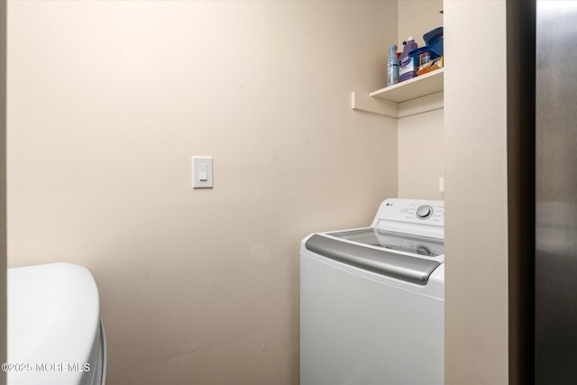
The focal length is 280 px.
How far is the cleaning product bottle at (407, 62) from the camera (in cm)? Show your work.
Endpoints: (409, 37), (409, 79)
Real size ≈ 22.3 cm
Size in pixels = 79 - 37 = 42 px
Depth = focal length · real size / size in pixels = 280 · 22.3 / 42 = 148.7 cm
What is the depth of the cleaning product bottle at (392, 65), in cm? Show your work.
Endpoints: (392, 44), (392, 85)
Real size ≈ 21.8 cm
Size in pixels = 85 - 44 = 41 px
Depth = focal length · real size / size in pixels = 280 · 21.8 / 41 = 148.9 cm
